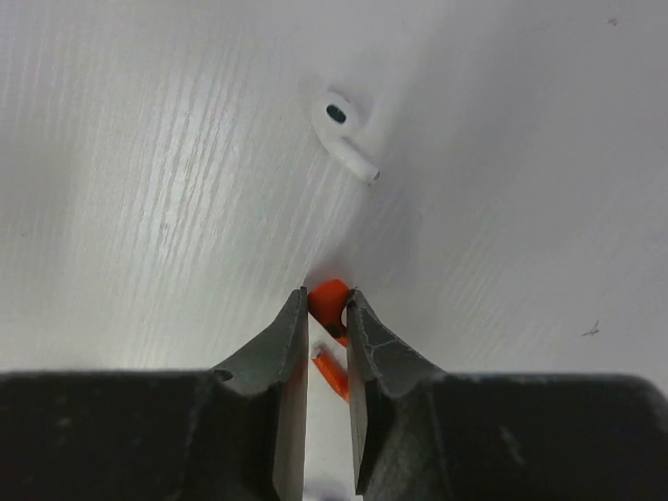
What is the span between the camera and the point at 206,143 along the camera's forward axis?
0.136 m

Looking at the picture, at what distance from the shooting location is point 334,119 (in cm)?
11.9

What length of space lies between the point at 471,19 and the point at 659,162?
0.080 metres

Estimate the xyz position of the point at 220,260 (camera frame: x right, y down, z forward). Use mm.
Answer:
(-42, 3, 151)

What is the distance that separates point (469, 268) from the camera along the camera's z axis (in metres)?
0.150

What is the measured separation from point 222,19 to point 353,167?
6.0cm

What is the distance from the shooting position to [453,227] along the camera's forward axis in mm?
145

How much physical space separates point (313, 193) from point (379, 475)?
0.312 ft

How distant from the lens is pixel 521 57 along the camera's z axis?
0.411 ft

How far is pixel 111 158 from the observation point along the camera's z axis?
0.454ft

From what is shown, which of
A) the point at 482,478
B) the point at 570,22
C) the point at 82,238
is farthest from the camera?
the point at 82,238

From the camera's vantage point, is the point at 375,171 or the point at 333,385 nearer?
the point at 375,171

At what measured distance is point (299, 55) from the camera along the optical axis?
4.97 inches

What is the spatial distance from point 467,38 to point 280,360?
109mm

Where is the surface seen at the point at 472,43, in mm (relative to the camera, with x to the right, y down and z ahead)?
(42, -64, 124)

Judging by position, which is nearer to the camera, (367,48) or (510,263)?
(367,48)

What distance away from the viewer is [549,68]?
0.126m

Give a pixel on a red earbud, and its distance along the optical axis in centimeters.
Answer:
(330,295), 14.9 centimeters

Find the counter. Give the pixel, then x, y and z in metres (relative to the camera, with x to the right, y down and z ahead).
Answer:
(156, 157), at (-0.061, -0.032, 0.138)
